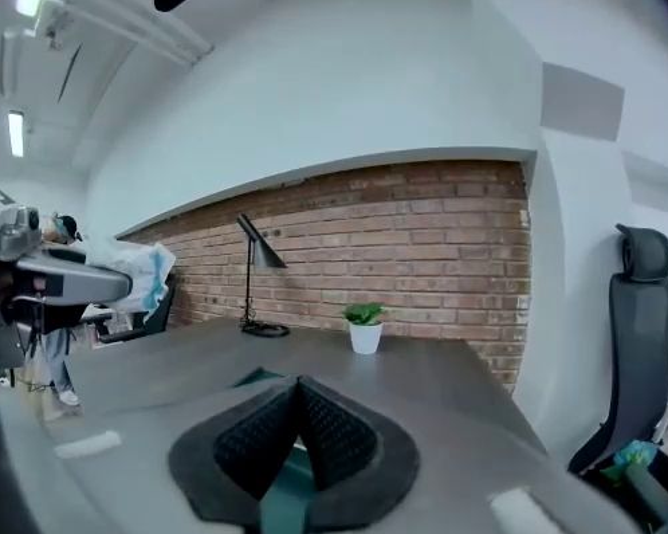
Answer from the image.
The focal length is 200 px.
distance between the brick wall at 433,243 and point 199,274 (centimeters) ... 132
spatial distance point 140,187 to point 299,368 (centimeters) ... 198
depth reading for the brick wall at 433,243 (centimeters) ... 77
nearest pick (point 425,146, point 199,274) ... point 425,146
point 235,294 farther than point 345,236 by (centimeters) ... 18
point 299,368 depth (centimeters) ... 53
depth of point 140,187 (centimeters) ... 122
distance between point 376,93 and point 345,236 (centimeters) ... 60
